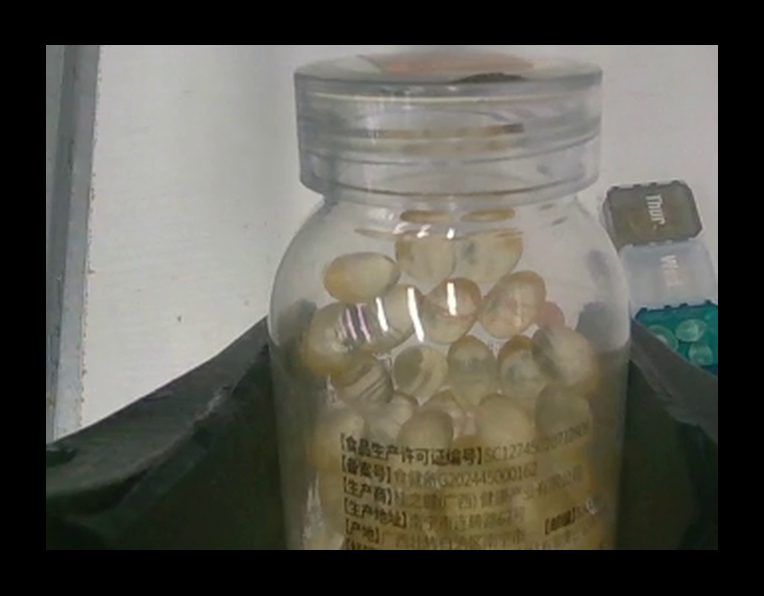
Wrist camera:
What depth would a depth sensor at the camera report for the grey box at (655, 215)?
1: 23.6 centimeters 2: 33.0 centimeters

2

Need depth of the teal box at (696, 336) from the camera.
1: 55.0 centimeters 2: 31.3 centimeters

2

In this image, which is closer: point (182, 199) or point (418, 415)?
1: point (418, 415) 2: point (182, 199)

1

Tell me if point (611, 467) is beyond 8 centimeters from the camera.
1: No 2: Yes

2

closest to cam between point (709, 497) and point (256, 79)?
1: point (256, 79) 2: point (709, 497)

2

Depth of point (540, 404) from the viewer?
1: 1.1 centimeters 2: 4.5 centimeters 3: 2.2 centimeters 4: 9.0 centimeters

4

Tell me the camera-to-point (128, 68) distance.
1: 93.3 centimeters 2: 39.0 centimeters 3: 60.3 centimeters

2

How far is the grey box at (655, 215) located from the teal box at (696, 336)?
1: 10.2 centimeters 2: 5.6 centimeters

2

